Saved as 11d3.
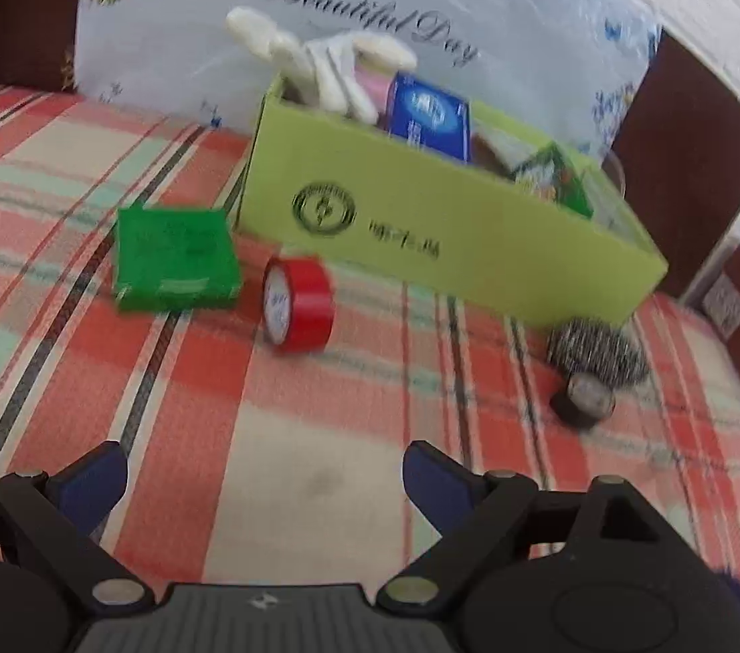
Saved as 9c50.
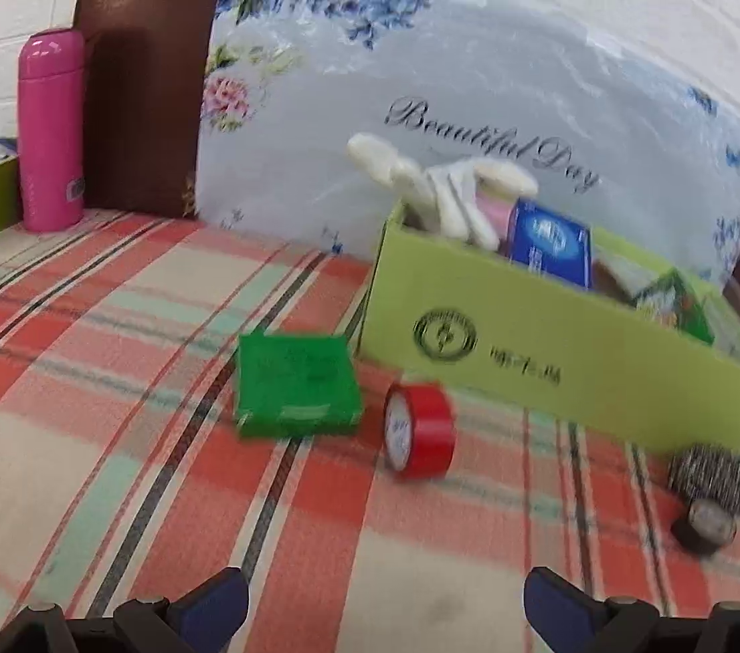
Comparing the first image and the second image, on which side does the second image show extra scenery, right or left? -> left
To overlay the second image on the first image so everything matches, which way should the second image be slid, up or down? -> up
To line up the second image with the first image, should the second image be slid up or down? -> up
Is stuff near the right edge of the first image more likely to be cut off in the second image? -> yes
